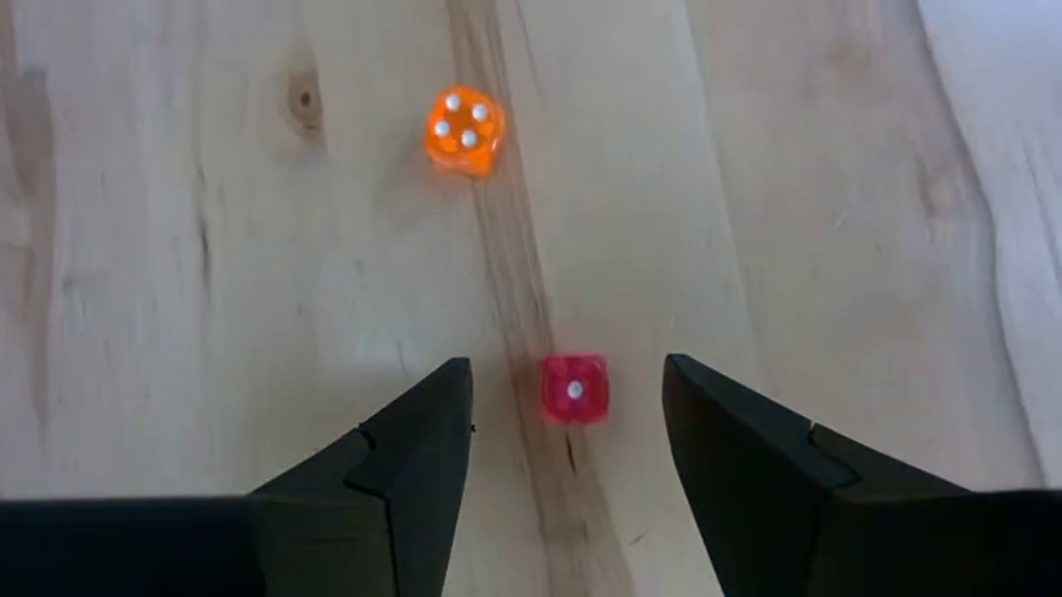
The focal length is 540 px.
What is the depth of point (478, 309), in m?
0.12
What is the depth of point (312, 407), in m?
0.12
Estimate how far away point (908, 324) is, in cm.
12.0
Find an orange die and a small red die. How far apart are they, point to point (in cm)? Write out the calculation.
Orange die: pixel (467, 118), depth ≈ 11.2 cm
Small red die: pixel (573, 372), depth ≈ 10.9 cm
Gap in the image plane ≈ 5.7 cm
Depth gap = 11.2 − 10.9 = 0.3 cm
Total distance = √(gap in the image plane² + depth gap²) = √(5.7² + 0.3²) = 5.7 cm
